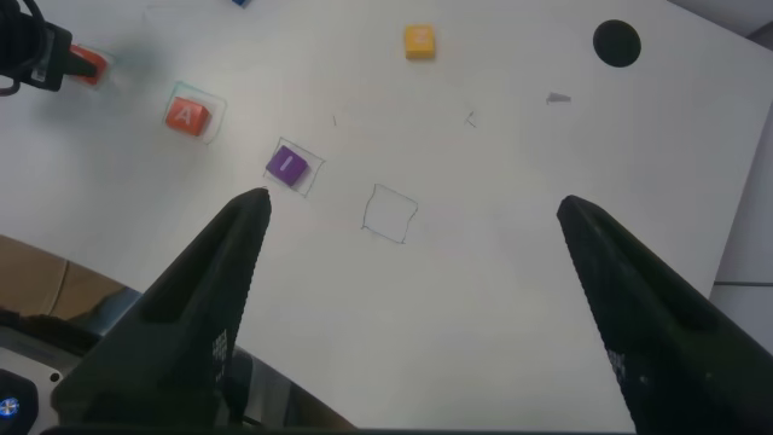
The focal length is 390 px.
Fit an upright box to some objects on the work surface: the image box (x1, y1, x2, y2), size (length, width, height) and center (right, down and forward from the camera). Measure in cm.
1. yellow letter block: [405, 24, 435, 59]; [3.2, 3.0, 1.7]; [3.5, -18.9, 42.8] cm

